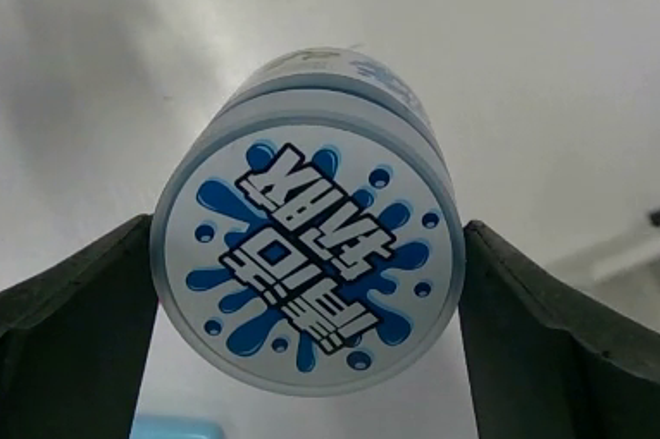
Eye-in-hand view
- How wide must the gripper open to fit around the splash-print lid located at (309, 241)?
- Width-wise, the splash-print lid located at (309, 241) comes in at 6.1 centimeters.
